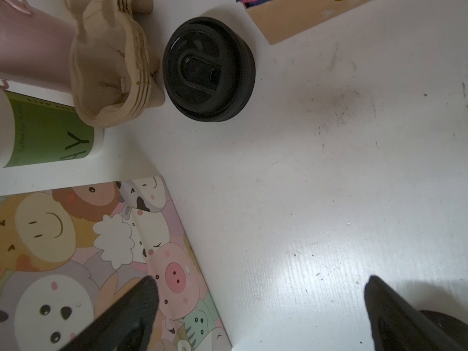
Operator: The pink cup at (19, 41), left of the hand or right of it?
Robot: Left.
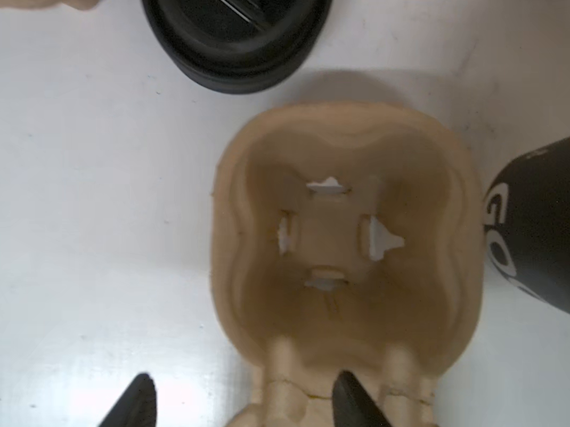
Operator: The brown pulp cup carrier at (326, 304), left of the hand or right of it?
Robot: Right.
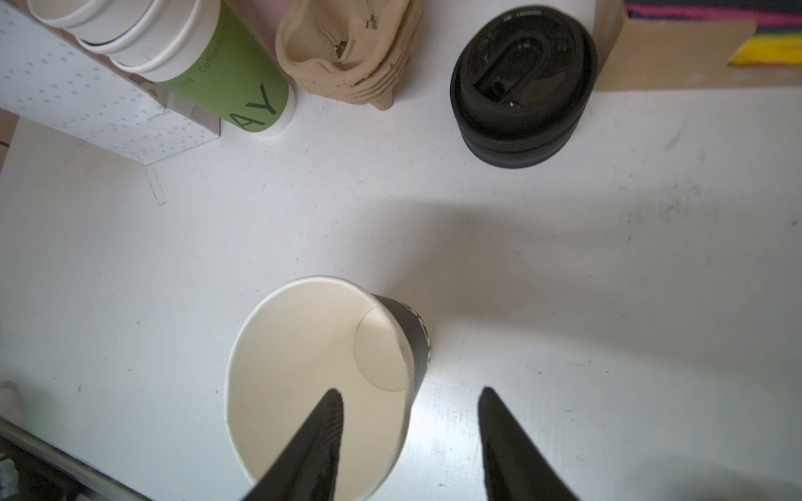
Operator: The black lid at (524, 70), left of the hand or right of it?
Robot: Right.
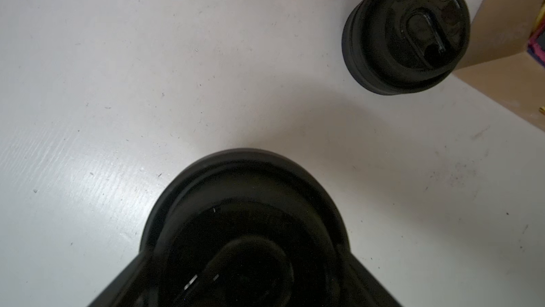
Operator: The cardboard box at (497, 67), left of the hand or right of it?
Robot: Right.
